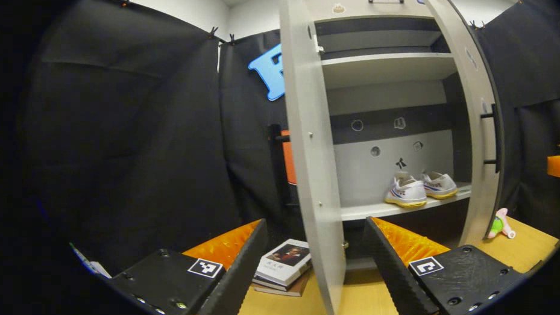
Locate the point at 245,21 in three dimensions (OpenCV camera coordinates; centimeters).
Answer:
(-33.8, -113.5, 110.2)

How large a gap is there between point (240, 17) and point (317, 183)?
1.58 m

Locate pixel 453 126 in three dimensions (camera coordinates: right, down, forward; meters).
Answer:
(0.640, -0.118, 0.498)

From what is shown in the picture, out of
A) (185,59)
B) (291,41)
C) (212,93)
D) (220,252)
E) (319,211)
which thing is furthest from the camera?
(212,93)

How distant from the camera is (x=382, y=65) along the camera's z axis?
414 mm

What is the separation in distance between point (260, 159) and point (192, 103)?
44.3 cm

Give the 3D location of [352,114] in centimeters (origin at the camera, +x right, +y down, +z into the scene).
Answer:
(25.8, -17.4, 64.2)

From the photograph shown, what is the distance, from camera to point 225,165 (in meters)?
0.92

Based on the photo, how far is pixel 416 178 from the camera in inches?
23.50

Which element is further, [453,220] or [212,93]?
[212,93]

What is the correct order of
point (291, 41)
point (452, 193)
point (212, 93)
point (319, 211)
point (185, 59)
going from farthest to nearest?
1. point (212, 93)
2. point (185, 59)
3. point (452, 193)
4. point (319, 211)
5. point (291, 41)

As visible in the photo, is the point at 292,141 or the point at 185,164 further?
the point at 185,164

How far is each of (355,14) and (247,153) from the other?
80.8 centimetres

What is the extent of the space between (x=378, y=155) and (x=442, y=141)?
0.911 ft

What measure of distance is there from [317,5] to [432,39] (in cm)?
44.9

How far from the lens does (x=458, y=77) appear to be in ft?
1.25

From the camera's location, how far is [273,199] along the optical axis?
3.143ft

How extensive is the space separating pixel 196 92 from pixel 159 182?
46.6 cm

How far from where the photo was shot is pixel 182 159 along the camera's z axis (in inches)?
28.80

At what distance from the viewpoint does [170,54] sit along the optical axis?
613 millimetres

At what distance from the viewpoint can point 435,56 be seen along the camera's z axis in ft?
1.03

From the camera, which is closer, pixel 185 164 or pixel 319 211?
pixel 319 211

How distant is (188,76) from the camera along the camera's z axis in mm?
731
